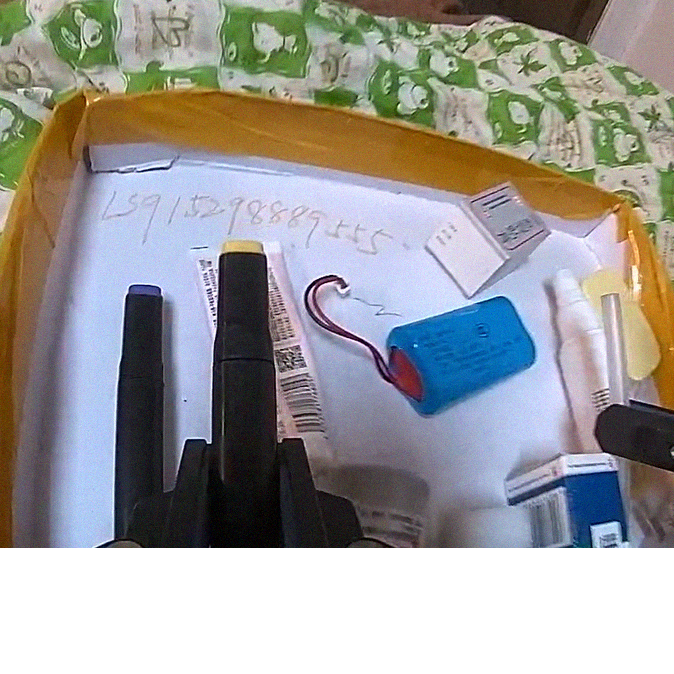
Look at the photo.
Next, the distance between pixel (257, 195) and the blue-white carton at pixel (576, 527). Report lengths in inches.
7.3 inches
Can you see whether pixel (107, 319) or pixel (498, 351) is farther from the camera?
pixel (498, 351)
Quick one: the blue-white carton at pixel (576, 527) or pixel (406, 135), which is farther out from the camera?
pixel (406, 135)
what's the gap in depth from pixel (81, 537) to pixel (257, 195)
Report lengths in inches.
4.1 inches
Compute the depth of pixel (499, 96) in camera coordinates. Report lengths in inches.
11.9 inches
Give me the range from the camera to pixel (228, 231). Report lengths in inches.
8.1 inches
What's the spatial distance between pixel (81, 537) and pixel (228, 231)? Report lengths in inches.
5.1 inches
